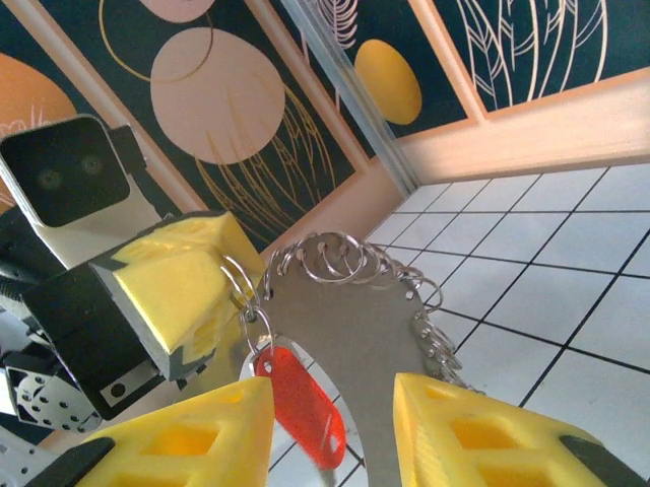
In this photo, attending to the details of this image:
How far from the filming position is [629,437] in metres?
0.281

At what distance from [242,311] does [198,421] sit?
0.251 feet

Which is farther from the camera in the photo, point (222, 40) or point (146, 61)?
point (222, 40)

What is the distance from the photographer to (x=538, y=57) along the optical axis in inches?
21.35

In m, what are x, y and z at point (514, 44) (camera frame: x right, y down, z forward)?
(0.265, -0.285, 0.556)

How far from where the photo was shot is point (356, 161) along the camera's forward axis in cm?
90.0

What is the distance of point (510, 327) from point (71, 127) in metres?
0.419

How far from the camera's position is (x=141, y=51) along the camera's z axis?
0.704m

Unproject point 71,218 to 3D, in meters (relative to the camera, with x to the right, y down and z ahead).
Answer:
(-0.111, -0.013, 0.175)

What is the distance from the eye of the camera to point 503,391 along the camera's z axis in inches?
14.48

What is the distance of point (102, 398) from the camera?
0.175 metres

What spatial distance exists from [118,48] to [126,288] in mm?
720

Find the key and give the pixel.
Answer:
[302,398]

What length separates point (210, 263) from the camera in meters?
0.131

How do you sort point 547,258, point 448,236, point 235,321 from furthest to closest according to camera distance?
point 448,236 → point 547,258 → point 235,321

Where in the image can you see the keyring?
(334, 259)

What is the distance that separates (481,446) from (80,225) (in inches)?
7.17

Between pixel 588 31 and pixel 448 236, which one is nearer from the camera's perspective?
pixel 588 31

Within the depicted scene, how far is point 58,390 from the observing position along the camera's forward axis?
10.16 inches
